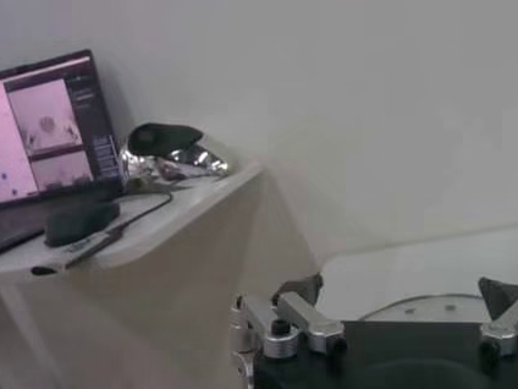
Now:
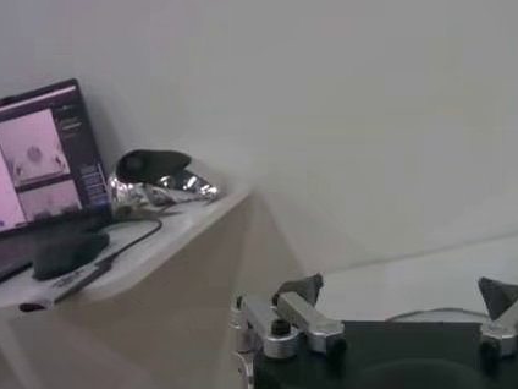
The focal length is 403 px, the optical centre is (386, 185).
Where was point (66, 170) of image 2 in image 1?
[78, 141]
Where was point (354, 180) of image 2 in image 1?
[366, 162]
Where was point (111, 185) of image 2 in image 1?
[123, 157]
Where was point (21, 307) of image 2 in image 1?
[33, 270]
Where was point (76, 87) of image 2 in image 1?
[90, 58]
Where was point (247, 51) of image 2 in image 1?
[262, 27]
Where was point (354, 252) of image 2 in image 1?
[363, 235]
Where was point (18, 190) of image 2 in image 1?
[31, 159]
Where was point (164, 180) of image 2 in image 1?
[175, 154]
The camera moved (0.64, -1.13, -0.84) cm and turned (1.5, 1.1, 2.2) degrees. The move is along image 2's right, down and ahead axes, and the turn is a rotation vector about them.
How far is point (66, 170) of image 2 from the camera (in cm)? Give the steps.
Same point in image 1: (78, 141)
Lens distortion: small
Corrected for the turn = (78, 141) rotated by (-1.5, -1.1, -2.2) degrees = (65, 163)
Disparity in y = 163 − 170 = -7 px, too small to triangulate
Depth by eye ≈ 71.3 cm
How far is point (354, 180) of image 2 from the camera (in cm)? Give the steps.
Same point in image 1: (366, 162)
Lens distortion: small
Corrected for the turn = (366, 162) rotated by (-1.5, -1.1, -2.2) degrees = (358, 173)
Disparity in y = 173 − 180 = -7 px, too small to triangulate
Depth by eye ≈ 71.1 cm
